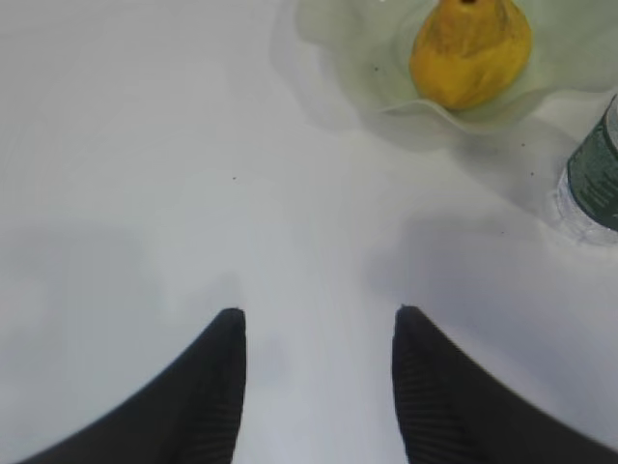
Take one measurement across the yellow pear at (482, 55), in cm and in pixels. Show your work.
True span ≈ 7.1 cm
Endpoints: (411, 55), (529, 55)
Span in pixels = 529 − 411 = 118 px
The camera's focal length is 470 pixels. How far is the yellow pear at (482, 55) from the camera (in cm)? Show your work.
Depth = focal length × true span ÷ span in pixels = 470 × 7.1 ÷ 118 = 28.3 cm
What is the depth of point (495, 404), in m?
0.08
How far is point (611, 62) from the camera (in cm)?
28.0
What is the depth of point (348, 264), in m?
0.30
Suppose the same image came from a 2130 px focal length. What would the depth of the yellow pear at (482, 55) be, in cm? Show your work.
Depth = focal length × true span ÷ span in pixels = 2130 × 7.1 ÷ 118 = 128.2 cm
